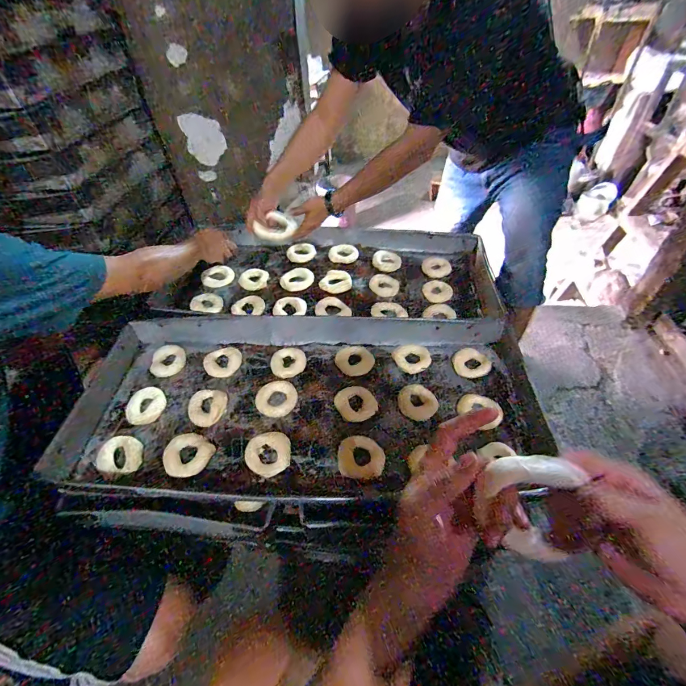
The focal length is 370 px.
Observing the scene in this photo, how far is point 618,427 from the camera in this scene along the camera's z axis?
1054mm

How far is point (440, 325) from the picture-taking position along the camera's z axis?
31.53 inches

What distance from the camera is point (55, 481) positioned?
0.608 metres

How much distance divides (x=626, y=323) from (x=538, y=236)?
70.1cm

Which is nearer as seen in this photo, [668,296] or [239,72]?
[239,72]

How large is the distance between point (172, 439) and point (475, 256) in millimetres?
887

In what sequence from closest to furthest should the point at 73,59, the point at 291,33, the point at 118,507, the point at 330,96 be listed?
1. the point at 118,507
2. the point at 73,59
3. the point at 291,33
4. the point at 330,96

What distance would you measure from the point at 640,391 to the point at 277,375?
1.135 metres

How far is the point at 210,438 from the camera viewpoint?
2.145 feet

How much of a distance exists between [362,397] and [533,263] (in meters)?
0.618

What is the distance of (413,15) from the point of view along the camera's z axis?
2.747 feet

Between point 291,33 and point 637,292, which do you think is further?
point 637,292

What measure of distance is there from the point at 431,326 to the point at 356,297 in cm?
22.5

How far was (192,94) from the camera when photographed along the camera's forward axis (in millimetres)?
926

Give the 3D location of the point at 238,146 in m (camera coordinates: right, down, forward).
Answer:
(-0.288, -0.543, 1.012)

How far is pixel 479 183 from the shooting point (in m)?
1.044

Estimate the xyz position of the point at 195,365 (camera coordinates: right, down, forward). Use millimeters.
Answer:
(-320, 49, 795)

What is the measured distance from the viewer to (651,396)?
112.8 cm

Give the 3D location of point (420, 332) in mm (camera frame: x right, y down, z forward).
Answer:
(171, -23, 805)

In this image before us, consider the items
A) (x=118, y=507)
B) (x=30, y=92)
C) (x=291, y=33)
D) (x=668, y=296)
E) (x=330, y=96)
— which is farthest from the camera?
(x=668, y=296)

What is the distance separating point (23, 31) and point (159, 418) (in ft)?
2.380

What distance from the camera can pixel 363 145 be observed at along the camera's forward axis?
1.016 metres

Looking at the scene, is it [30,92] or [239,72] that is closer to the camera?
[30,92]
